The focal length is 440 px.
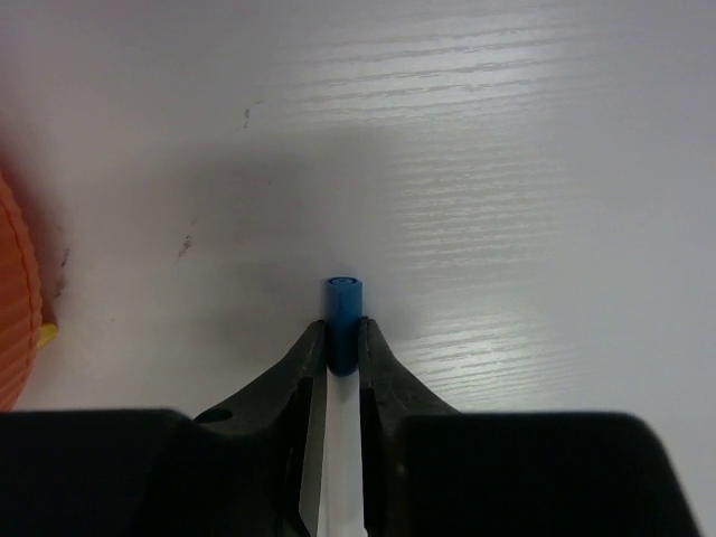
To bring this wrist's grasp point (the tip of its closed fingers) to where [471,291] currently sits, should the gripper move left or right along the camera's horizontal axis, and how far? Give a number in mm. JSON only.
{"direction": "right", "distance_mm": 43}

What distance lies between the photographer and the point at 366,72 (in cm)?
13.2

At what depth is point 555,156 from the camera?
140 mm

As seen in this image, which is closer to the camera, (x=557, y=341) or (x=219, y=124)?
(x=219, y=124)

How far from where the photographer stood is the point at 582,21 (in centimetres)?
13.0

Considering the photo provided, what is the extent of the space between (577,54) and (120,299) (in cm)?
16.6

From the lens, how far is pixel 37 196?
0.139m

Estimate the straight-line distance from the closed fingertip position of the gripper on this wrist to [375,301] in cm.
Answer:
1.4

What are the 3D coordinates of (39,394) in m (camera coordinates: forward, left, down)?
(0.159, 0.116, 0.045)

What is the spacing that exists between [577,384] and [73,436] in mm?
168

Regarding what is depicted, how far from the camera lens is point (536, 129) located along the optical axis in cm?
13.8

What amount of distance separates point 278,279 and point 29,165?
0.085 metres

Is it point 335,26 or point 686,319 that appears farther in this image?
point 686,319

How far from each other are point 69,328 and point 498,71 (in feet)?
0.541

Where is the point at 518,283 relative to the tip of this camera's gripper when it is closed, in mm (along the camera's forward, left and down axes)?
(2, -59, -15)

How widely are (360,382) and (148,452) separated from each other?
2.46 inches

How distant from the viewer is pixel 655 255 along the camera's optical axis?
0.150m

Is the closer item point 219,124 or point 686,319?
point 219,124

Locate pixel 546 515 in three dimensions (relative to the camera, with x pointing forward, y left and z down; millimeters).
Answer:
(28, -12, 16)

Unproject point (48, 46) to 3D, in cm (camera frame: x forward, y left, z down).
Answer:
(12.8, 9.1, -6.6)

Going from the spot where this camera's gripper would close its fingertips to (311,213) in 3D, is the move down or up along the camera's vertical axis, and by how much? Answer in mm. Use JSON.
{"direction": "up", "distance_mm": 38}

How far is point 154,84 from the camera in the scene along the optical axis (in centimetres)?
13.2

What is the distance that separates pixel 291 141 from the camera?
0.137m

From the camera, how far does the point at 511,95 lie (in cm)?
13.5

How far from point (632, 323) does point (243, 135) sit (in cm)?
14.8
